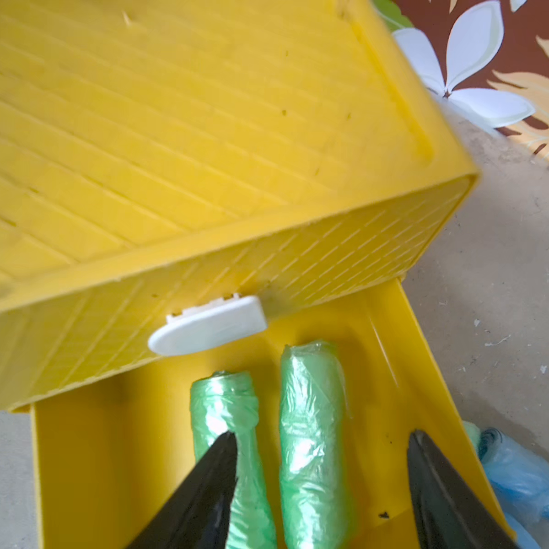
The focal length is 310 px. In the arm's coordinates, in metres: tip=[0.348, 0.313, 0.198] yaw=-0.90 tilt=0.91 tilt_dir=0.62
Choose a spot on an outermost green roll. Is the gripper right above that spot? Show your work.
Outermost green roll: pixel (311, 397)
Where the gripper would land: (312, 441)
Offset right in the image ≈ -0.002 m
Offset up in the image ≈ 0.020 m
Image right, in the arm's axes = (cos(yaw), sin(yaw)) = (cos(-0.90), sin(-0.90)) = (0.622, -0.783)
Image up, in the arm's axes = (-sin(yaw), cos(yaw)) = (0.783, 0.622)
Move = offset right × image right + offset up × image up = -0.002 × (0.622, -0.783) + 0.020 × (0.783, 0.622) = (0.014, 0.014) m
Goal = tip + move = (0.348, 0.313) + (0.014, 0.014) = (0.362, 0.327) m
Distance to move = √(0.014² + 0.014²) = 0.01980 m
Lined up (within 0.02 m)? 0.01980 < 0.02, so yes
